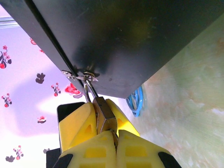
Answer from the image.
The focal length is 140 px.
Where along the depth axis is the key at x=115, y=139, counting from the camera?
a. 3.7 centimeters
b. 7.8 centimeters
-> b
Quick one: depth of the brass padlock at x=107, y=112?
a. 9.1 centimeters
b. 15.7 centimeters
-> a
How far apart are the spot at x=200, y=148 and the brass padlock at x=107, y=112 in real space, point to point?
a. 6.4 centimeters
b. 3.1 centimeters
c. 27.1 centimeters
d. 13.2 centimeters
-> d
Compute the depth of the spot at x=205, y=157 in camera coordinates.
a. 14.7 centimeters
b. 6.9 centimeters
c. 3.2 centimeters
d. 1.5 centimeters
-> a
Give the depth of the spot at x=22, y=96 relative to the camera.
a. 34.0 centimeters
b. 8.4 centimeters
c. 16.9 centimeters
d. 68.6 centimeters
-> d
Distance of the spot at x=28, y=153 from the lens?
a. 67.5 centimeters
b. 17.0 centimeters
c. 33.9 centimeters
-> a
Please tell me the depth of the spot at x=99, y=147 as seen from the camera.
a. 7.2 centimeters
b. 3.5 centimeters
c. 1.7 centimeters
-> a
